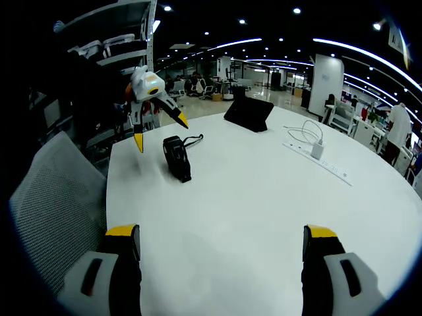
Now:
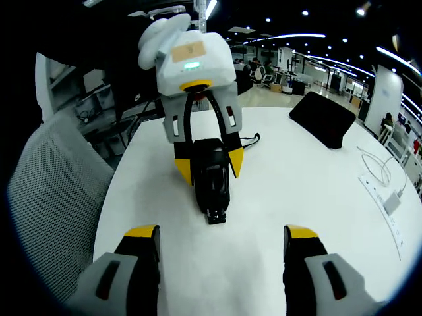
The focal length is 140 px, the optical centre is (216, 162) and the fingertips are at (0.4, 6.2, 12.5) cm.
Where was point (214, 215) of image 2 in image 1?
[184, 179]
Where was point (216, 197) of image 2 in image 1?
[182, 165]
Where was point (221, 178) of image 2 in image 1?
[182, 152]
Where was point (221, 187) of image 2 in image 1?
[183, 157]
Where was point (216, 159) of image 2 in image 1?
[177, 143]
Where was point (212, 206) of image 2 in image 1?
[182, 174]
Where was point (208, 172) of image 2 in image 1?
[175, 149]
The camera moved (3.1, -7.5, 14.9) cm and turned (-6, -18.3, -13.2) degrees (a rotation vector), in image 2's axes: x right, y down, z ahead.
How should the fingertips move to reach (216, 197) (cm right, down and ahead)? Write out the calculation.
Match in image 1: (182, 165)
Lens distortion: small
Without the rotation = (182, 165) rotated by (6, 18.3, 13.2) degrees = (229, 148)
Disparity in y = 148 - 197 = -49 px
Pixels from centre = 148 - 162 = -14 px
Depth = (focal length · move down - pixels from centre · move ahead) / disparity = (140 · (-7.5) - (-14) · 14.9) / (-49) = (-1050 - (-208.6)) / (-49) = -841.4 / (-49) = 17.2 cm
Right of the camera ≈ 0.0 cm
Down from the camera ≈ 4.5 cm
Offset = (right, down, depth) - fingertips = (0.0, 4.5, 17.2) - (0.4, 6.2, 12.5) = (-0.4, -1.7, 4.7) cm
Is that point where the fingertips would close? no
